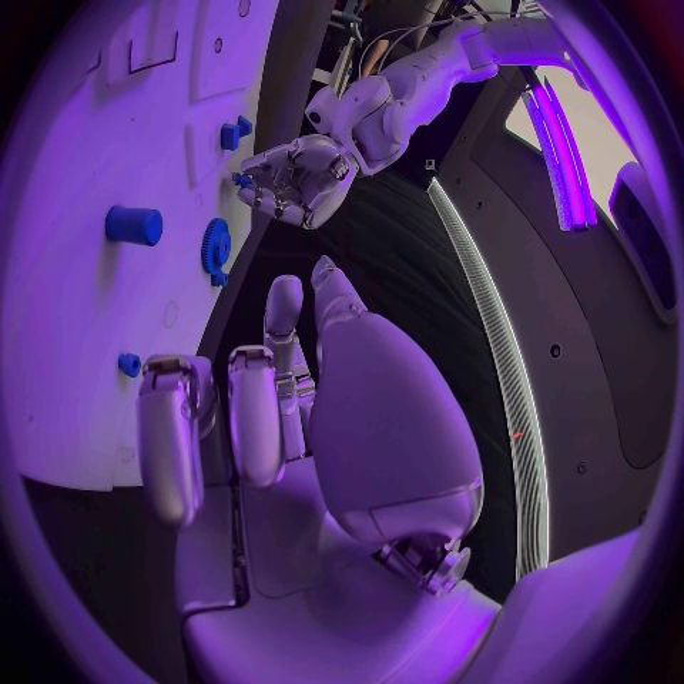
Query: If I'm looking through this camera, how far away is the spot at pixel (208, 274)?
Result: 225 mm
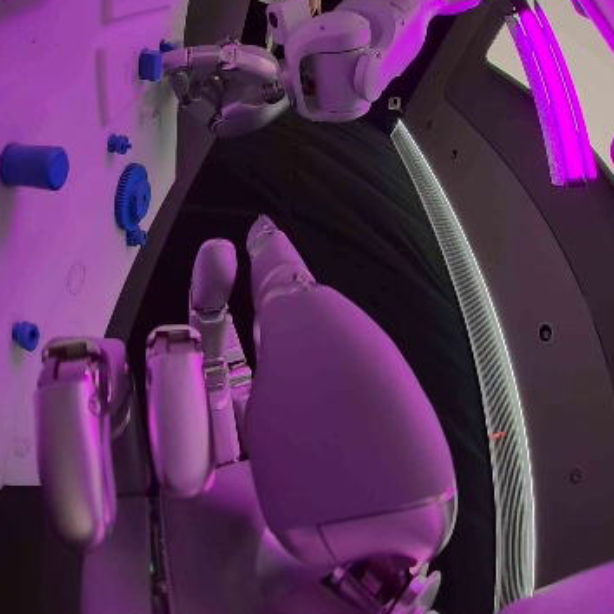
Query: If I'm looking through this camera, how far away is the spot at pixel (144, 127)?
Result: 187 mm
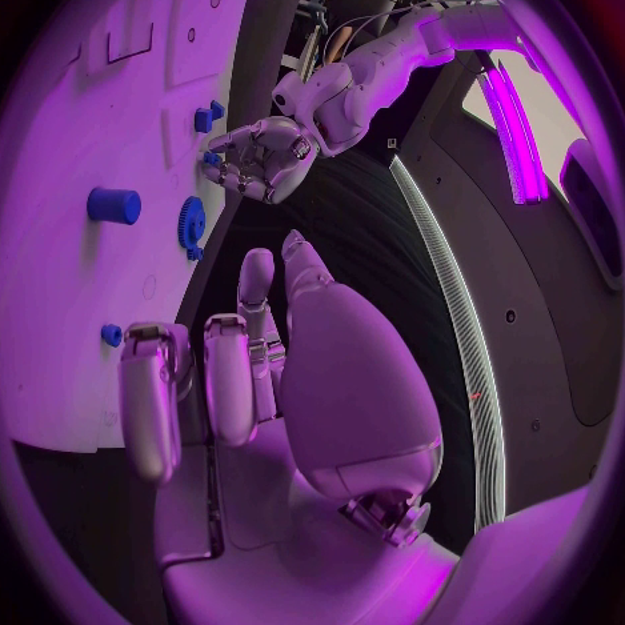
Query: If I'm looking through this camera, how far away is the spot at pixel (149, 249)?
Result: 134 mm
